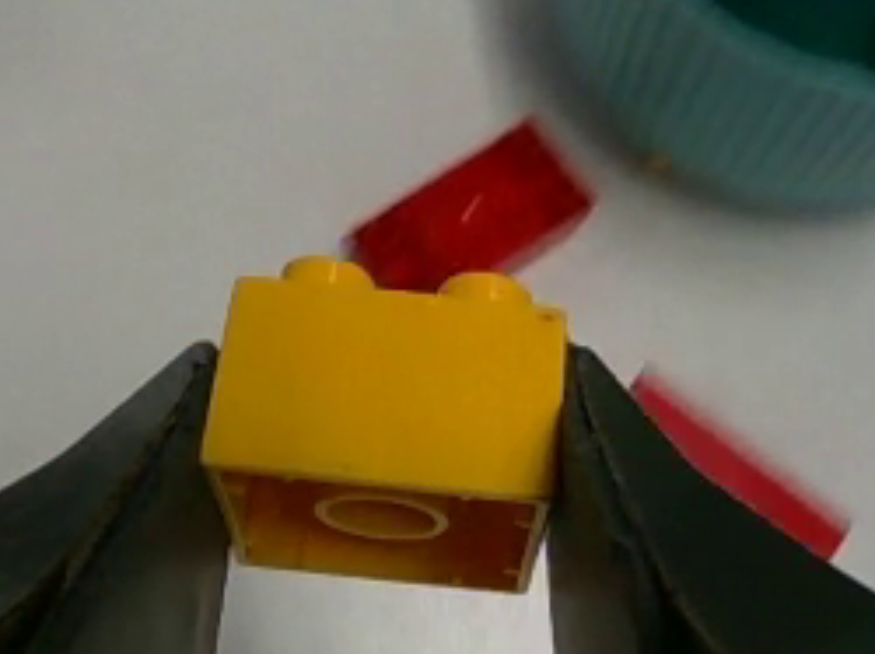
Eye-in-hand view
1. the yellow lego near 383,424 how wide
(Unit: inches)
Approximately 1.2in
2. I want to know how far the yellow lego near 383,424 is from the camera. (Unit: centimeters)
Approximately 12.3cm
